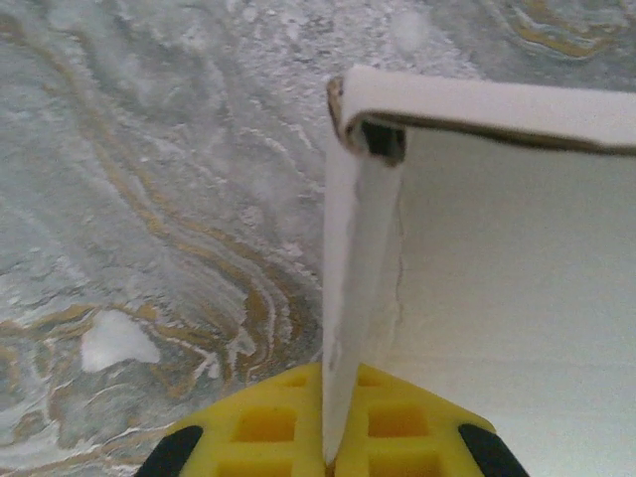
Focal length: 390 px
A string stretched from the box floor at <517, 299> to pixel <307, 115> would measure 0.087m.
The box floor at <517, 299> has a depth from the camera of 0.123m.
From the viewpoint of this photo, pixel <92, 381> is 0.112m away.
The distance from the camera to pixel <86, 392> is 0.112m.
